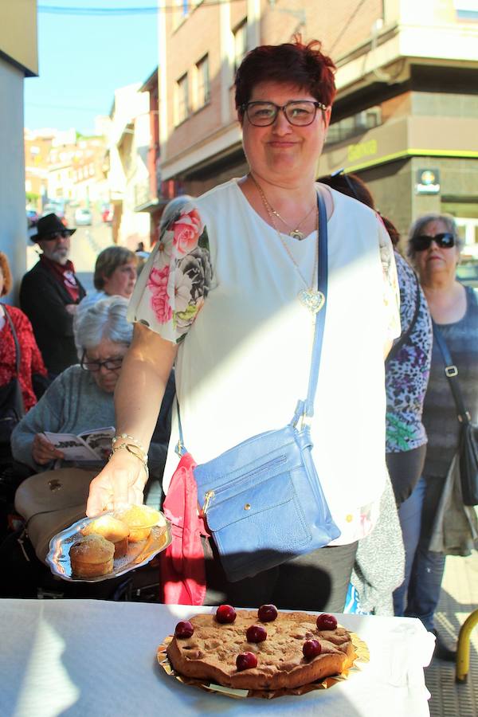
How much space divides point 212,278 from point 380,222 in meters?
0.52

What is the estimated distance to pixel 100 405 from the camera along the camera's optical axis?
3.13 metres

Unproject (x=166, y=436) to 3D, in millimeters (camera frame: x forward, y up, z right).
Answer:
(3016, -295, -271)

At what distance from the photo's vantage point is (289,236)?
1866 mm

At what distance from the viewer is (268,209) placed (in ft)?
6.21

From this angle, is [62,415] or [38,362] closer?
[62,415]

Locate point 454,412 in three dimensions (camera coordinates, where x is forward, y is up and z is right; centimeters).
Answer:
(338, -23, 91)

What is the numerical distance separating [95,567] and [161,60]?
24.9 metres

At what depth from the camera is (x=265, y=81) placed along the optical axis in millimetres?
1855

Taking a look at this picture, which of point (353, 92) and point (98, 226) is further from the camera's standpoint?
point (98, 226)

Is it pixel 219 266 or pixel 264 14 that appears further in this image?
pixel 264 14

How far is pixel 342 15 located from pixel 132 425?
1282 cm

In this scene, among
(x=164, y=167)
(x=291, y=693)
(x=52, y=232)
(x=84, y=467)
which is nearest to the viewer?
(x=291, y=693)

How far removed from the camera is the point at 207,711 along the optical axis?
1273 mm

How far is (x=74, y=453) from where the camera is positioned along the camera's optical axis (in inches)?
115

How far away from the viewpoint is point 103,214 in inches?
2228

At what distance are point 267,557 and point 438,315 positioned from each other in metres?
1.99

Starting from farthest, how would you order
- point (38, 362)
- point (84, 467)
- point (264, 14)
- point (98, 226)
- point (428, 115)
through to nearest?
point (98, 226), point (264, 14), point (428, 115), point (38, 362), point (84, 467)

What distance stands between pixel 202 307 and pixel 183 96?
71.9 ft

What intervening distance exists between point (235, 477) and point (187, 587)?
30cm

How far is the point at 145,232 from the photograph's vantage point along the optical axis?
123 ft

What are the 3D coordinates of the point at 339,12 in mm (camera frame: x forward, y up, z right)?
(13133, 5665, 1649)

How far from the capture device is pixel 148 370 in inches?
70.9
